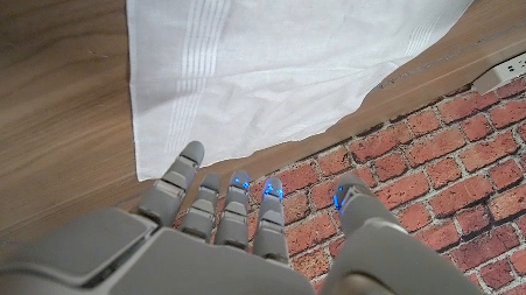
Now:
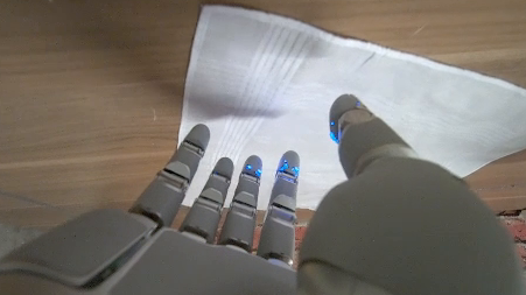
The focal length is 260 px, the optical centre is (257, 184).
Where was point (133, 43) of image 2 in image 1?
out of view
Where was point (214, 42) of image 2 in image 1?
out of view
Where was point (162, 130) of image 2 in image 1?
[95, 5]
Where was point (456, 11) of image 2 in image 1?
out of view
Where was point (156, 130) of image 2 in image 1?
[85, 7]
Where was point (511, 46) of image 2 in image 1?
out of view
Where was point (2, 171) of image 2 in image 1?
out of view
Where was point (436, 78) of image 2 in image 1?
out of view
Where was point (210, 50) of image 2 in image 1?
out of view
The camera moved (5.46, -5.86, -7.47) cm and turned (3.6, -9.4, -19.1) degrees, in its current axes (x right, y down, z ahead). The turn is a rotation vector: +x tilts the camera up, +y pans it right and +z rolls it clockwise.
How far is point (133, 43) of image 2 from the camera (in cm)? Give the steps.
In image 1: out of view, so can't triangulate
Depth ≈ 14.8 cm
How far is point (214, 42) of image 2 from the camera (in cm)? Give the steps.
In image 1: out of view, so can't triangulate
Depth ≈ 15.0 cm
